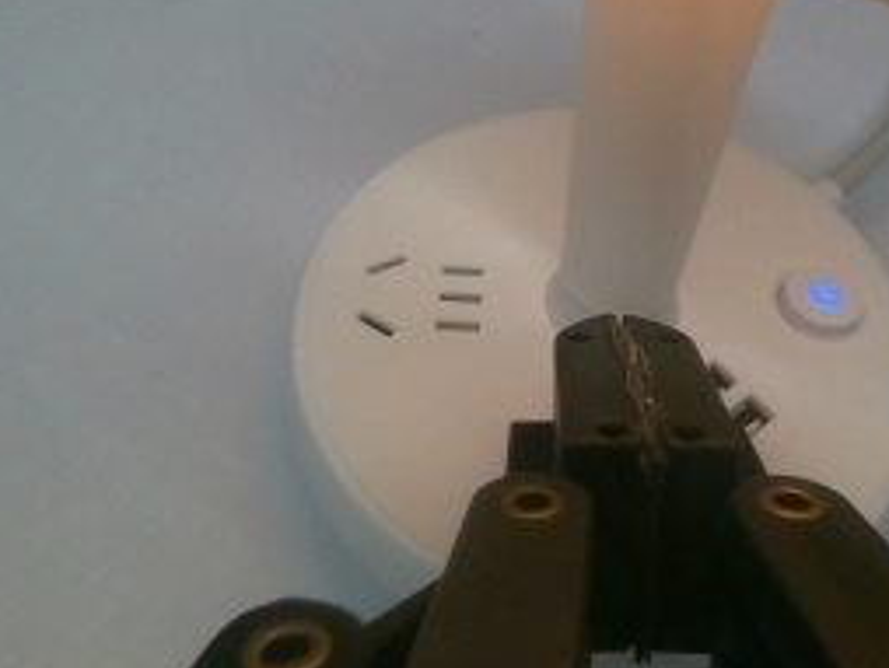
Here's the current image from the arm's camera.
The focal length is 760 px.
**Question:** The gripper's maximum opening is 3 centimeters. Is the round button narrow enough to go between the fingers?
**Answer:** yes

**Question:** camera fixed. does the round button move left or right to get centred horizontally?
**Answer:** left

